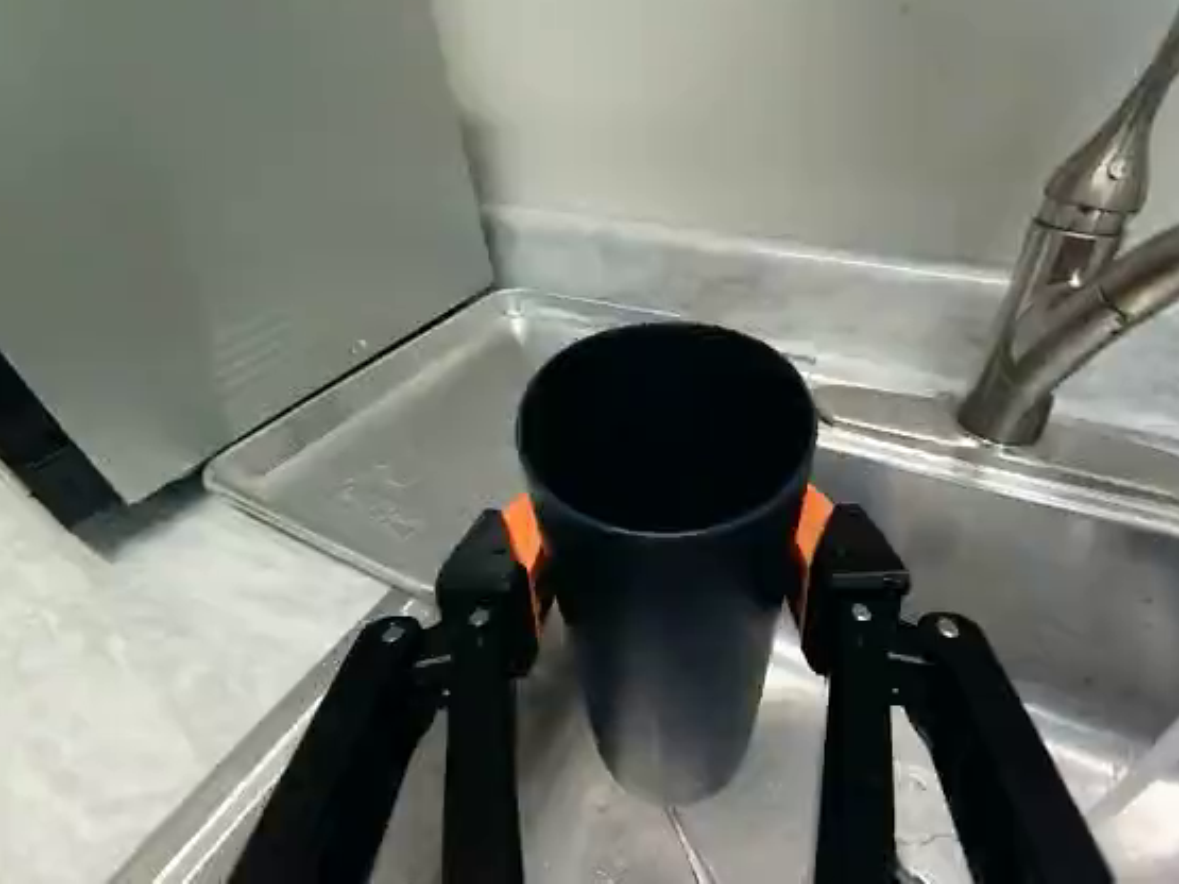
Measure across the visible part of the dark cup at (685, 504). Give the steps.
Actual size ≈ 15.4 cm
Endpoints: (639, 325), (747, 742)
Size in the image = √((747 - 639)² + (742 - 325)²) = 431 px
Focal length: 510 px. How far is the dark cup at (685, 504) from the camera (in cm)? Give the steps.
Distance = focal length × actual size / size in the image = 510 × 15.4 / 431 = 18.2 cm
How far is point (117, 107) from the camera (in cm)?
24.9
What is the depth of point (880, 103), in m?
0.38
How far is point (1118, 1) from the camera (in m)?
0.30
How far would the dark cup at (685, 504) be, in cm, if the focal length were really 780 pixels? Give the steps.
Distance = focal length × actual size / size in the image = 780 × 15.4 / 431 = 27.9 cm
